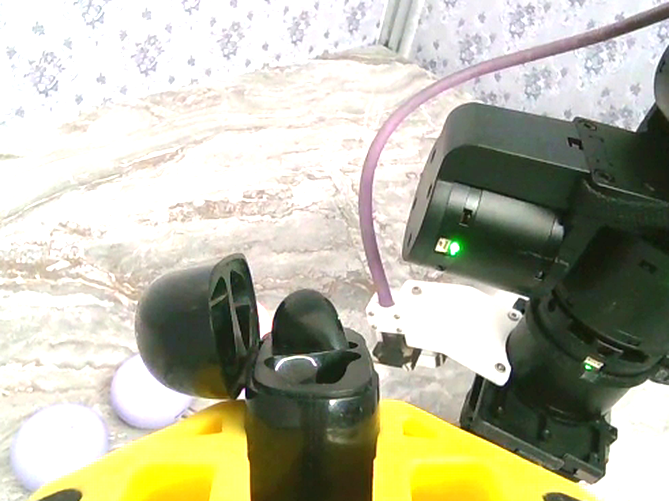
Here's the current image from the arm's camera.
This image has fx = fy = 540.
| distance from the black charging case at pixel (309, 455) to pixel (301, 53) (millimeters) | 765 |
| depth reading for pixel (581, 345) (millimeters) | 239 |
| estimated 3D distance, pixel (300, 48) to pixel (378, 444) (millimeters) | 757 |
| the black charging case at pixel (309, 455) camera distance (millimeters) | 72 |
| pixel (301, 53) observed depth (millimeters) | 768 |
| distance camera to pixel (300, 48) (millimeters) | 760 |
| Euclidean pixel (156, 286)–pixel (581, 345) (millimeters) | 210 |
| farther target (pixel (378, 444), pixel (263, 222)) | pixel (263, 222) |
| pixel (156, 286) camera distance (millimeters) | 81 |
